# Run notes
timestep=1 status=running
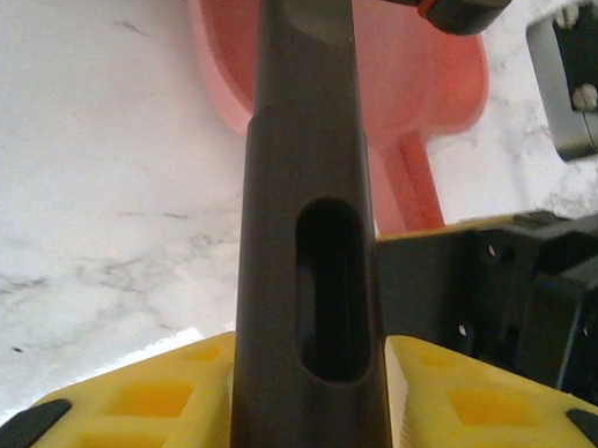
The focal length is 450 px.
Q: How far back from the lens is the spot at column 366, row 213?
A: 8.1 cm, roughly.
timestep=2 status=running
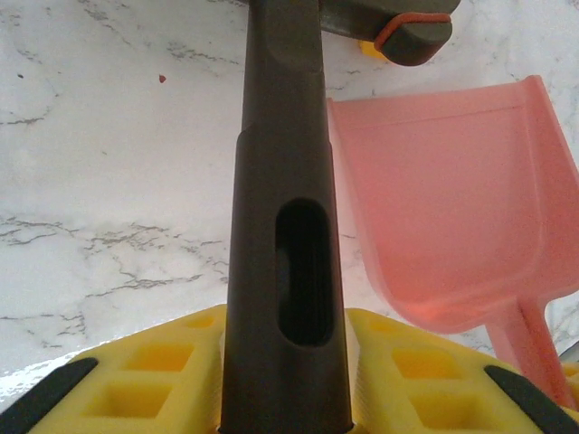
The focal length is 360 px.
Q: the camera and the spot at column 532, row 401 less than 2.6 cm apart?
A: no
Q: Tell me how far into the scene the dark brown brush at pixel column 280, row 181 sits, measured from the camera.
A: Depth: 7.7 cm.
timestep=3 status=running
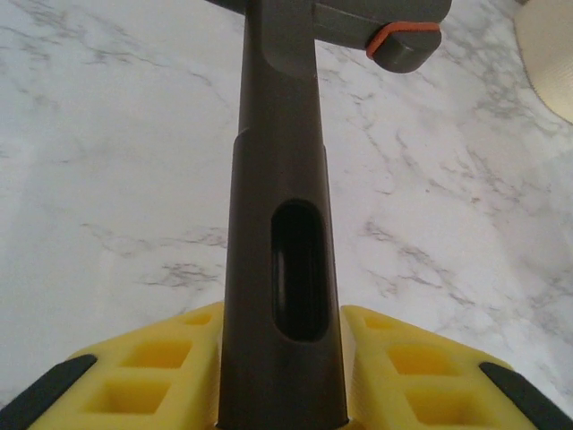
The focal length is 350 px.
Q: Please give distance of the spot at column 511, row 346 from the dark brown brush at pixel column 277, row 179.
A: Best guess: 33.0 cm.
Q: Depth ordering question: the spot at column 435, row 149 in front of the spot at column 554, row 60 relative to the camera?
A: yes
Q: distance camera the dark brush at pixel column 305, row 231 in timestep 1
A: It's 8.1 cm away.
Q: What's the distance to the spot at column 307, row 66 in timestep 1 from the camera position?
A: 8.7 cm or so.
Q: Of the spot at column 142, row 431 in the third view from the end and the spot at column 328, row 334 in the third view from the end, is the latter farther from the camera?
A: yes
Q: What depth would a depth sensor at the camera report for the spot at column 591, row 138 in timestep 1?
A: 11.0 cm from the camera.
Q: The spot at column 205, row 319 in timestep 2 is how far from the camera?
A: About 8.4 cm from the camera.
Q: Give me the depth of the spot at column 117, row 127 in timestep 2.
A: It's 13.8 cm away.
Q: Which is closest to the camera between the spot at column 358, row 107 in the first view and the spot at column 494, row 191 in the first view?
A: I'd say the spot at column 358, row 107 in the first view.
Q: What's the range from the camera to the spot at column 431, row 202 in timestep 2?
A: Somewhere near 22.2 cm.
